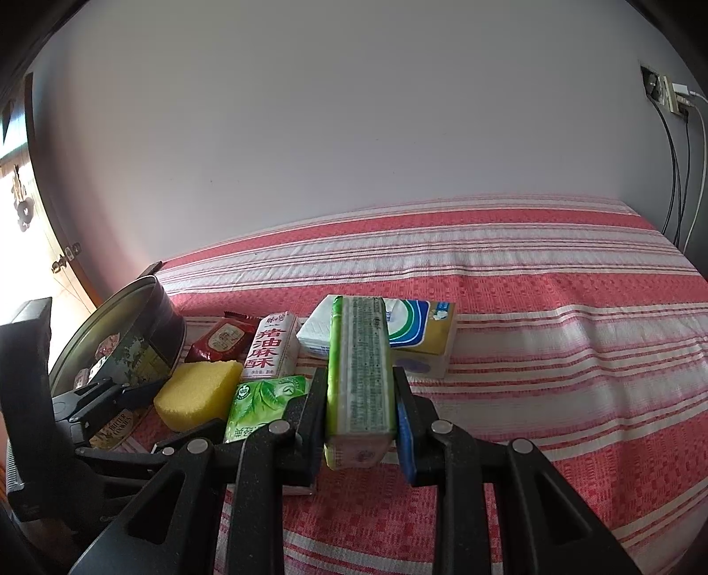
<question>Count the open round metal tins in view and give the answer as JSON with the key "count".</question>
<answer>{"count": 1}</answer>
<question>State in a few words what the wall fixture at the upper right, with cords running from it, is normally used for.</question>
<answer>supplying electric power</answer>
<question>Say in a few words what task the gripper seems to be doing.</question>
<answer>picking up a small pack</answer>
<question>Report the depth value at the green tissue pack at pixel column 361, row 362. [mm] Leave out the unit.</question>
<answer>104</answer>
